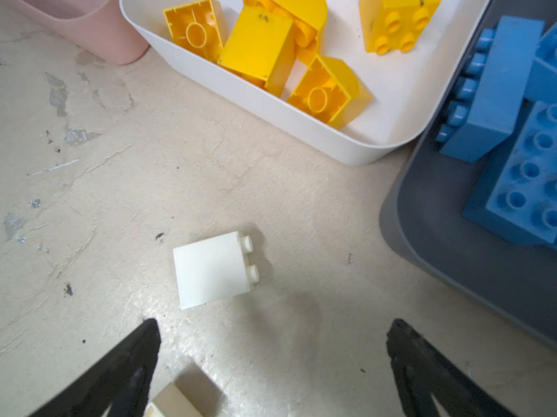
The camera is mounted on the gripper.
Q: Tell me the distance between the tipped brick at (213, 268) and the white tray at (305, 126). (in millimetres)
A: 88 millimetres
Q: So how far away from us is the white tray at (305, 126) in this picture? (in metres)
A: 0.125 metres
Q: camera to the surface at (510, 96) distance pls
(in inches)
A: 4.5 inches
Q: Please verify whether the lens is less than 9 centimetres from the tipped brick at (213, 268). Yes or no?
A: no
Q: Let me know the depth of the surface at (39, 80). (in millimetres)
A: 178 millimetres
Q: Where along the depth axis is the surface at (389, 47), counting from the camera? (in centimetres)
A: 15.1 centimetres
